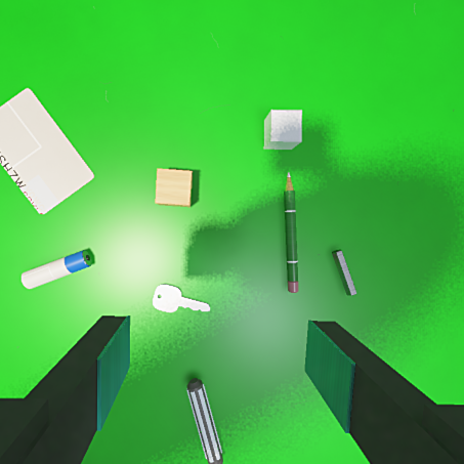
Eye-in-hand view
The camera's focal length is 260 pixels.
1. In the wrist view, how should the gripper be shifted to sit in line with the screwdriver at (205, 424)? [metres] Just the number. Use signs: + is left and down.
[0.004, 0.117]
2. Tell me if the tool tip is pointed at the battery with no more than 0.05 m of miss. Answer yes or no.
No
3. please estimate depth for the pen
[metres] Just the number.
0.216
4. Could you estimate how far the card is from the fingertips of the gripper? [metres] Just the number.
0.208
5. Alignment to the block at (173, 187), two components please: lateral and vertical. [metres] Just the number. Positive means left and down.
[0.027, -0.073]
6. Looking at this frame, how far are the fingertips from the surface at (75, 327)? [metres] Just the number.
0.161
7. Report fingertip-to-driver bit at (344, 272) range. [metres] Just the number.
0.154
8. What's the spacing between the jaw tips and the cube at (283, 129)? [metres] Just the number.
0.159
